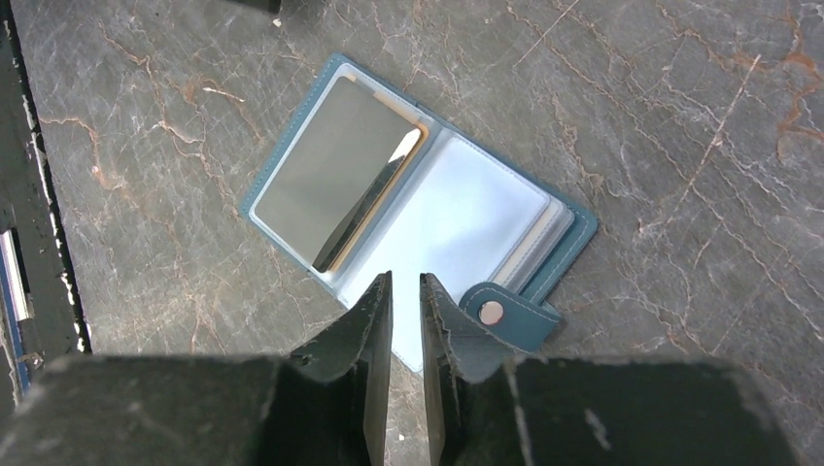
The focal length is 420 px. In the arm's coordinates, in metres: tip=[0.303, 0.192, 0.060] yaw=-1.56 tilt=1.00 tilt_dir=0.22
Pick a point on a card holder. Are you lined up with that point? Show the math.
Card holder: pixel (373, 201)
Spot straight below the gripper: (440, 278)
Error right in the picture: about -0.030 m
Error up in the picture: about 0.035 m
Picture right, in the arm's axes = (cos(yaw), sin(yaw)) = (cos(-1.56), sin(-1.56)) = (0.011, -1.000)
Picture up, in the arm's axes = (-sin(yaw), cos(yaw)) = (1.000, 0.011)
Move = error right * picture right + error up * picture up = -0.030 * (0.011, -1.000) + 0.035 * (1.000, 0.011) = (0.035, 0.030) m
Goal = tip + move = (0.303, 0.192) + (0.035, 0.030) = (0.338, 0.222) m
Distance to move = sqrt(0.035^2 + 0.030^2) = 0.046 m
Lined up (within 0.02 m)? 0.046 >= 0.02, so no
